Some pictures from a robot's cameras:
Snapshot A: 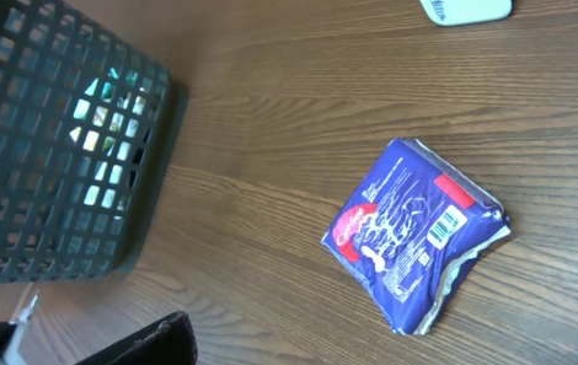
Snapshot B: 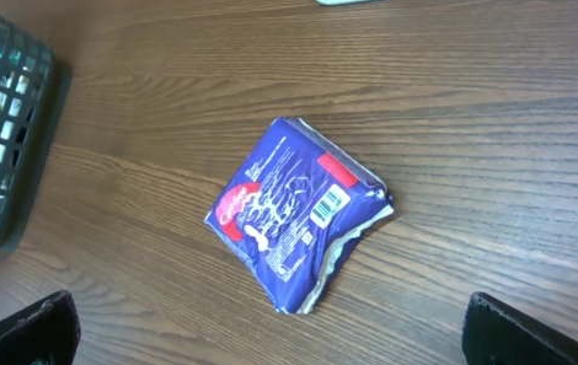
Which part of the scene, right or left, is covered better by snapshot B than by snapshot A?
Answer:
right
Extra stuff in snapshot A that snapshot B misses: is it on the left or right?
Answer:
left
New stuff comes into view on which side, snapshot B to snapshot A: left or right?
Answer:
left
